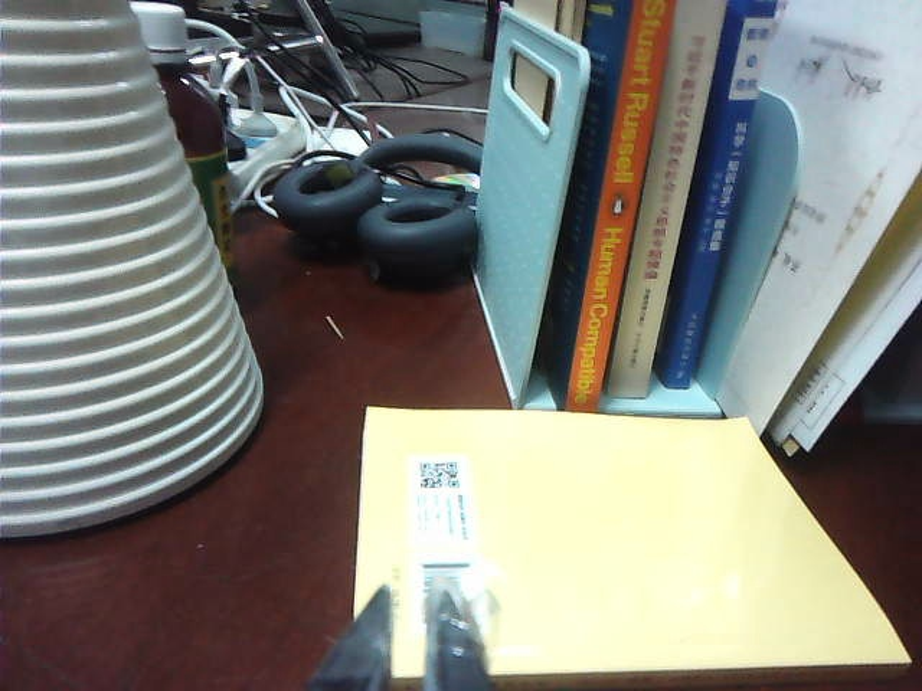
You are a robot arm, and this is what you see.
Counting only the direction the gripper points, the blue book at (746,22) is ahead of the jaw tips by 9 in.
Getting the TCP in line with the blue book at (746,22) takes 5 in right and 3 in up.
